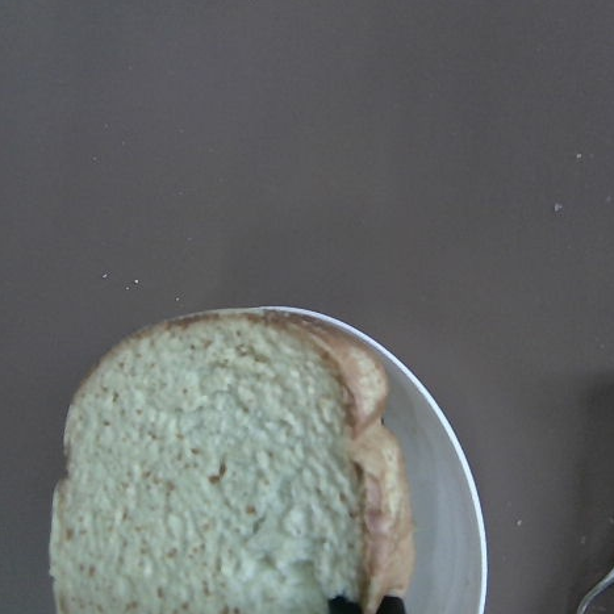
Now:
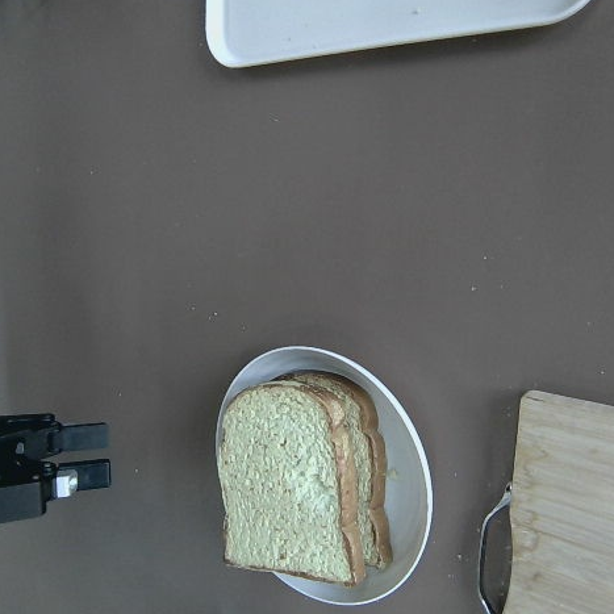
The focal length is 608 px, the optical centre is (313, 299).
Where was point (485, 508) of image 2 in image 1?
[577, 582]
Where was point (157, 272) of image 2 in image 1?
[58, 229]
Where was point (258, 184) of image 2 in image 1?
[217, 88]
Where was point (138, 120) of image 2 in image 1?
[58, 24]
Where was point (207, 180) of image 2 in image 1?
[143, 92]
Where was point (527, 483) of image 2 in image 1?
out of view
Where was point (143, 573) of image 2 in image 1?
out of view
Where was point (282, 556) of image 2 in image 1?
out of view
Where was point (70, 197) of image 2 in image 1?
out of view
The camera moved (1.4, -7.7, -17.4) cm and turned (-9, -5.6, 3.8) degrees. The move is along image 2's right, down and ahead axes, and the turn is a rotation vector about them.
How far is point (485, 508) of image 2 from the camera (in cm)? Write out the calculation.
Same point in image 1: (577, 582)
Lens distortion: small
Corrected for the turn = (577, 582) rotated by (9, 5.6, -3.8) degrees = (649, 464)
Shift in x = 649 - 485 = 164 px
Pixels from centre = 649 - 313 = 336 px
Depth = (focal length * move right - pixels from centre * move ahead) / shift = (608 * 1.4 - 336 * (-17.4)) / 164 = (851.2 - (-5846.4)) / 164 = 6697.6 / 164 = 40.8 cm
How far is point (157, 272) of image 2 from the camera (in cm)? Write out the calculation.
Same point in image 1: (58, 229)
Lens distortion: small
Corrected for the turn = (58, 229) rotated by (9, 5.6, -3.8) degrees = (112, 149)
Shift in y = 149 - 272 = -123 px
Pixels from centre = 149 - 299 = -150 px
Depth = (focal length * move down - pixels from centre * move ahead) / shift = (608 * (-7.7) - (-150) * (-17.4)) / (-123) = (-4681.6 - 2610) / (-123) = -7291.6 / (-123) = 59.3 cm
